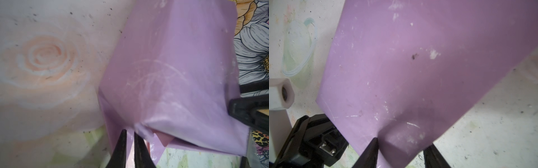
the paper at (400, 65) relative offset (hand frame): right: 0.00 meters, up: 0.07 meters, forward: 0.01 meters
